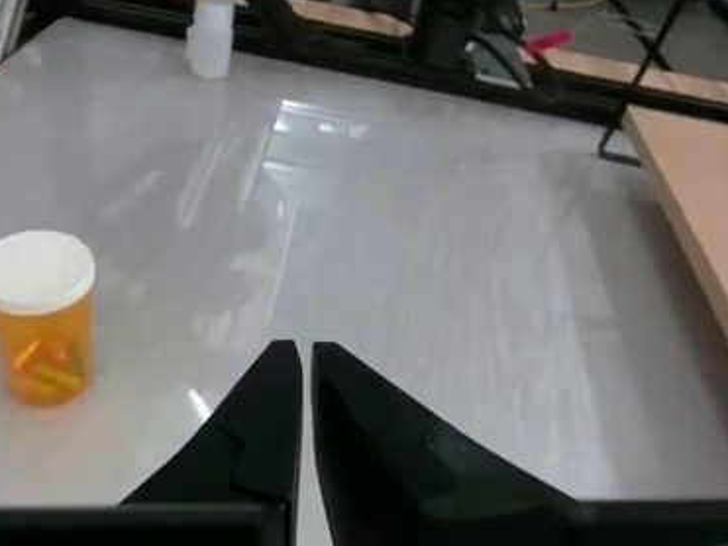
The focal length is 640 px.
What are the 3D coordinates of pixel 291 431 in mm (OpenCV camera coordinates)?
(-8, 18, 73)

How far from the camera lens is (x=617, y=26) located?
11.348 feet

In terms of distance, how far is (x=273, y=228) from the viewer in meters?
0.39

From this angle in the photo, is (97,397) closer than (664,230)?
Yes

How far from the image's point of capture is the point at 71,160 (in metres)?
0.40

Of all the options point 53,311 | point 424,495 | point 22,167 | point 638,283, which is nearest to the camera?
point 424,495

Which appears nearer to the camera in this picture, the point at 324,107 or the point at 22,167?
the point at 22,167

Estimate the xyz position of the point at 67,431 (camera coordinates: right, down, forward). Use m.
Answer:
(-0.124, 0.067, 0.252)

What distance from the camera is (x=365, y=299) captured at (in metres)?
0.36

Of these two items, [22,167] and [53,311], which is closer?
[53,311]

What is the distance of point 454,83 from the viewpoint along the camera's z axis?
1.939ft

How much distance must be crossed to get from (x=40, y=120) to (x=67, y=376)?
0.822ft

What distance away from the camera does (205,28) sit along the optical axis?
496 millimetres

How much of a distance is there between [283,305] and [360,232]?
8.8 cm

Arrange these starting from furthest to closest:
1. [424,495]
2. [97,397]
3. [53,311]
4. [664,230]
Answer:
[664,230], [97,397], [53,311], [424,495]

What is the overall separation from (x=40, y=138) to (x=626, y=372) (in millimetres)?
389

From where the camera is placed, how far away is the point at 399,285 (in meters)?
0.38

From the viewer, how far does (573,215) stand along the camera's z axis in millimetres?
480

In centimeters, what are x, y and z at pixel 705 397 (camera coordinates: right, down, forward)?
(17.6, 6.5, 36.6)

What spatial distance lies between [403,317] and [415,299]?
18mm

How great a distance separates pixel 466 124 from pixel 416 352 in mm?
278

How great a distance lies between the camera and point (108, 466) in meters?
0.25

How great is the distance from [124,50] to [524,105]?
0.36 meters
